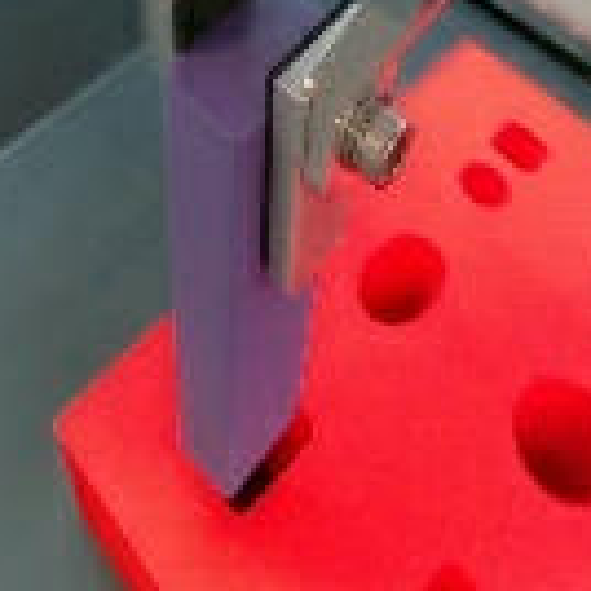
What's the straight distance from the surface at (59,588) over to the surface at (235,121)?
approx. 17.5 centimetres
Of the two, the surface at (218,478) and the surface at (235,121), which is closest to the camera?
the surface at (235,121)
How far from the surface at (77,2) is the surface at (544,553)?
approx. 28.8 centimetres
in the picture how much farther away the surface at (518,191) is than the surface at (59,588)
approx. 4.3 centimetres
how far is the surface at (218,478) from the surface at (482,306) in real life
approx. 11.3 centimetres
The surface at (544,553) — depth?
approx. 21.1 centimetres
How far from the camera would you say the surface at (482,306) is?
approx. 25.4 centimetres
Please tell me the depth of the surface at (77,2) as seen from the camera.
approx. 34.9 centimetres
